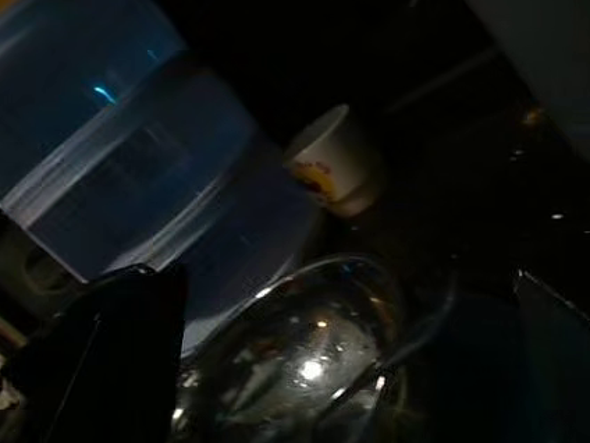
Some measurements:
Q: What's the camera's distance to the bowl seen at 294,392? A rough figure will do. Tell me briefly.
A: About 0.28 meters.
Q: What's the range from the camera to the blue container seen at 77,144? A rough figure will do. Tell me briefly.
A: Approximately 0.47 meters.
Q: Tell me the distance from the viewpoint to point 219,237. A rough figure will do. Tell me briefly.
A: Close to 0.52 meters.
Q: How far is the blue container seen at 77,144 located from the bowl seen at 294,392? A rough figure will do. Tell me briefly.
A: Around 0.30 meters.
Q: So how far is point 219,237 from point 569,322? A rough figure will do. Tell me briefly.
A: Close to 0.44 meters.
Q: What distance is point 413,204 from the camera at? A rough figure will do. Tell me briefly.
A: 0.47 meters or so.
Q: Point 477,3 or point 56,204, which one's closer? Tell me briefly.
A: Point 477,3 sits closer.
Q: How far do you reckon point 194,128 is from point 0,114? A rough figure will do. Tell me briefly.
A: It comes to 0.16 meters.
